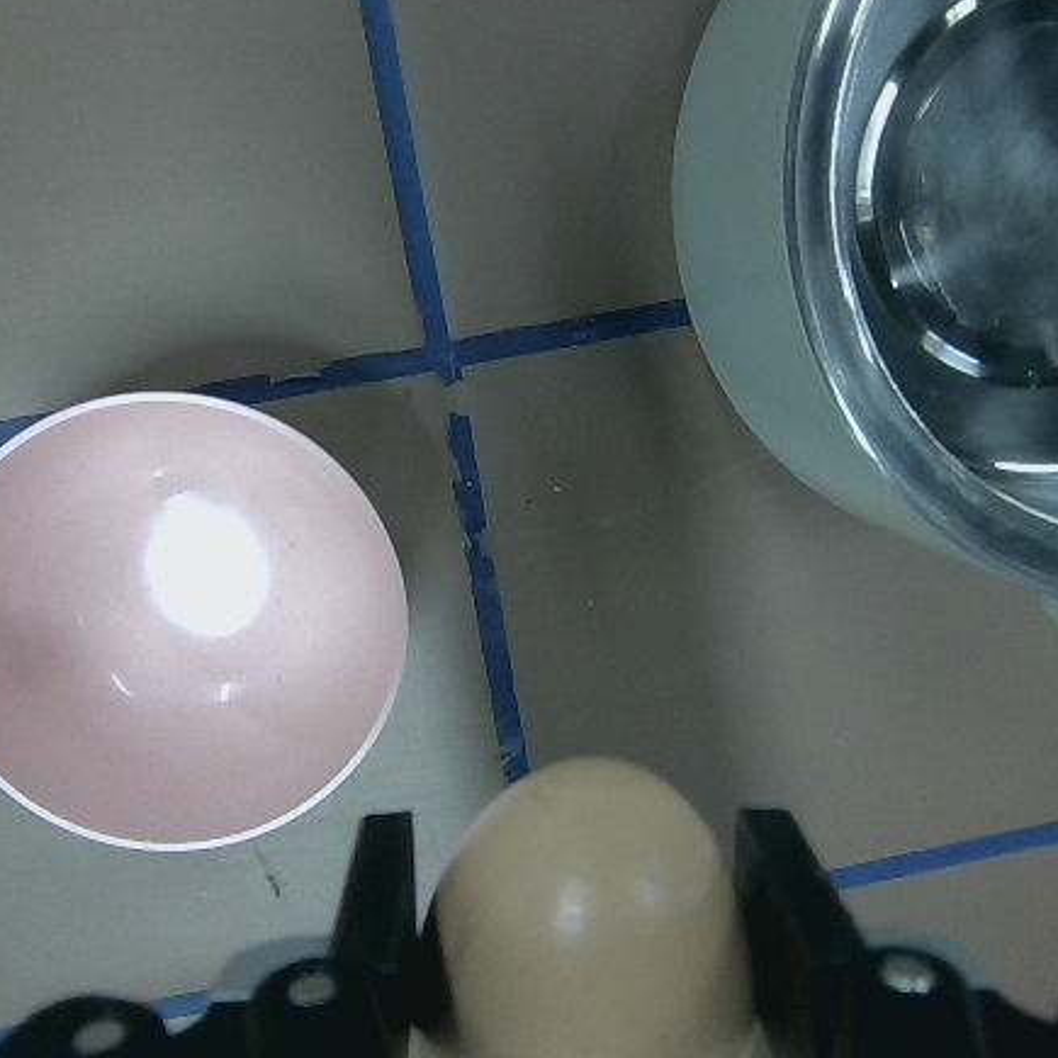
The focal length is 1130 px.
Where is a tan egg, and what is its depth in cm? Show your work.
Pixel: (584, 913)
Opposite edges: (434, 908), (735, 908)
Apparent size = 735 − 434 = 301 px
True size ≈ 3.9 cm
Depth = focal length × true size ÷ apparent size = 1130 × 3.9 ÷ 301 = 14.6 cm
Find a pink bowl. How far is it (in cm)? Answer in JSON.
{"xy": [169, 614], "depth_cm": 40.9}
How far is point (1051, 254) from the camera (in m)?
0.370
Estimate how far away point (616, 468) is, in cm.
41.9
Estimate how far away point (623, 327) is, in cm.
40.9
